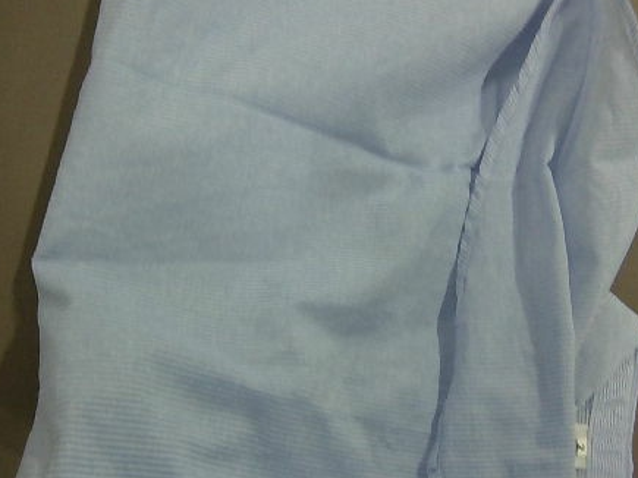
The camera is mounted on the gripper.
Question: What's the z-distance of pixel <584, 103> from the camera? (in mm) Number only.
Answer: 399

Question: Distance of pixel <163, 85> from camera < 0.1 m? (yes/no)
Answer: No.

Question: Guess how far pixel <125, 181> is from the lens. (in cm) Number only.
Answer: 29

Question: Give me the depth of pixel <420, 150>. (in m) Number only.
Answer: 0.37

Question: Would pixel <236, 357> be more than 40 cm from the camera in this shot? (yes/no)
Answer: No.

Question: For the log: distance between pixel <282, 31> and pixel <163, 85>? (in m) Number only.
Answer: 0.07

